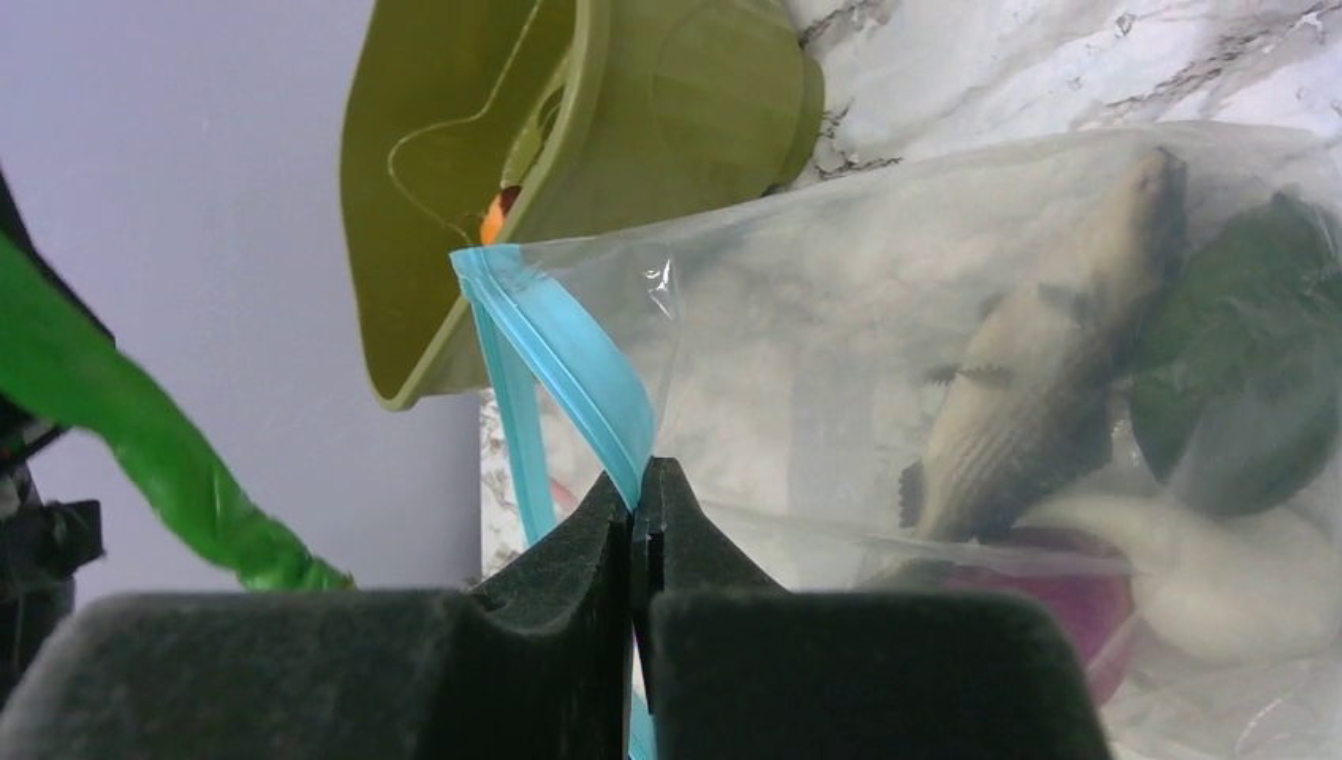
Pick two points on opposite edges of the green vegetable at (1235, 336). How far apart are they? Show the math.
Physical size ~ 10.6 cm
Edge pixels: (1235, 217), (1235, 513)
Apparent size = 513 - 217 = 296 px
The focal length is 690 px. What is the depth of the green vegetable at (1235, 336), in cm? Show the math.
Depth = focal length * physical size / apparent size = 690 * 10.6 / 296 = 24.7 cm
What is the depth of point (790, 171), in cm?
39.2
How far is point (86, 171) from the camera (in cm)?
59.3
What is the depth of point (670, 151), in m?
0.334
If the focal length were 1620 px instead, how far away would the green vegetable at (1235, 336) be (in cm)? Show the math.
Depth = focal length * physical size / apparent size = 1620 * 10.6 / 296 = 58.0 cm
